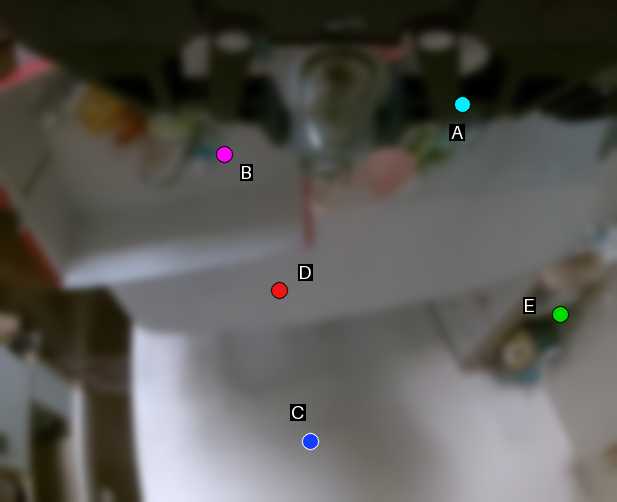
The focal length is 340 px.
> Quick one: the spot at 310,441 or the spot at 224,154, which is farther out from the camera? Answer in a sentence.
In this photo, of the spot at 224,154 and the spot at 310,441, the more distant one is the spot at 310,441.
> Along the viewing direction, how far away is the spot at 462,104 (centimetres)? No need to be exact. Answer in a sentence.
The spot at 462,104 appears at a camera distance of 8 cm.
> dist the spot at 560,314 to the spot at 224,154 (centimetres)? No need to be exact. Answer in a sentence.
The spot at 560,314 and the spot at 224,154 sit about 111 cm from each other.
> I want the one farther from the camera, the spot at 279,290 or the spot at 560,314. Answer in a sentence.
Of the pair the spot at 279,290 and the spot at 560,314, the one farther out is the spot at 560,314.
